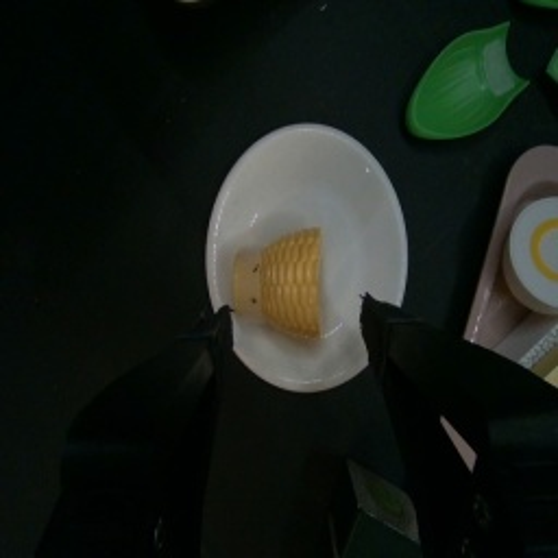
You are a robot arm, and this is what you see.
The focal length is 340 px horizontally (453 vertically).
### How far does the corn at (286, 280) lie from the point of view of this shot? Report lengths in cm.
Around 14.9 cm

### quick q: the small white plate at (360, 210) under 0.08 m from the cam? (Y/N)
N

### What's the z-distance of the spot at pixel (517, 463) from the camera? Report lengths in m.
Around 0.071 m

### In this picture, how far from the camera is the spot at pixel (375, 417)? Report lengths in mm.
Around 182 mm

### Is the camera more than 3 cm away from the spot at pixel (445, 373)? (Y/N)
Y

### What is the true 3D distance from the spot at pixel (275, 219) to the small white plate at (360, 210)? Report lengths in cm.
Around 4.4 cm

